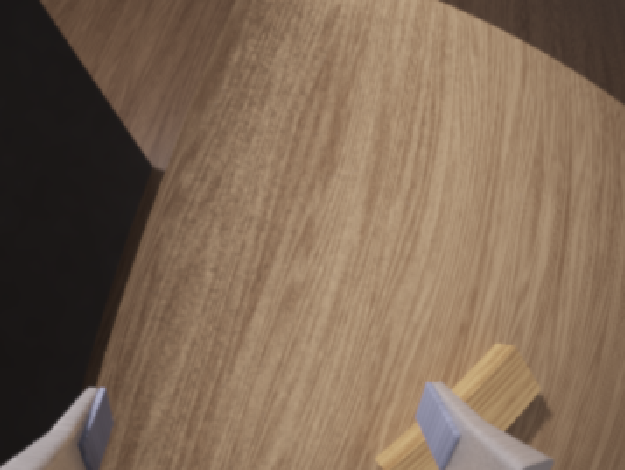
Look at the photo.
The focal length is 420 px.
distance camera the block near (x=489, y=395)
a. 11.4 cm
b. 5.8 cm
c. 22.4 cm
c. 22.4 cm

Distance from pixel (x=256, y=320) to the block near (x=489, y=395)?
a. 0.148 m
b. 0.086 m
a. 0.148 m

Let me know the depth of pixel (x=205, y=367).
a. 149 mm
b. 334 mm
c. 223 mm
c. 223 mm

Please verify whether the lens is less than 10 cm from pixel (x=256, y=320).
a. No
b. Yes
a. No

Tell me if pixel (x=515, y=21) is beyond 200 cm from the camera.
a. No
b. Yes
a. No

